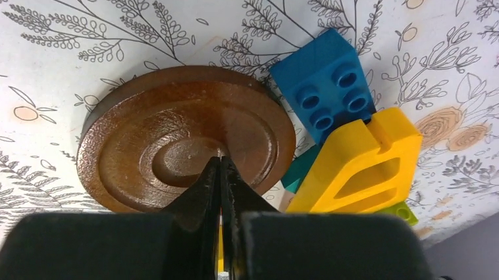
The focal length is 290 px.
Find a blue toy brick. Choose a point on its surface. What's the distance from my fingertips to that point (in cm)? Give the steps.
Where the fingertips would meet: pixel (221, 160), depth ≈ 14.9 cm
Blue toy brick: pixel (317, 75), depth ≈ 11.1 cm
Ahead = object depth − fingertip depth = 11.1 − 14.9 = -3.8 cm
Right of the fingertips ≈ 3.8 cm
Down from the fingertips ≈ -3.8 cm
Straight-line distance = √(ahead² + right² + down²) = √((-3.8)² + 3.8² + (-3.8)²) = 6.6 cm
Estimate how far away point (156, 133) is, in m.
0.131
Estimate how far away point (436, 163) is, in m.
0.218
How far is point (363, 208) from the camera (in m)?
0.191
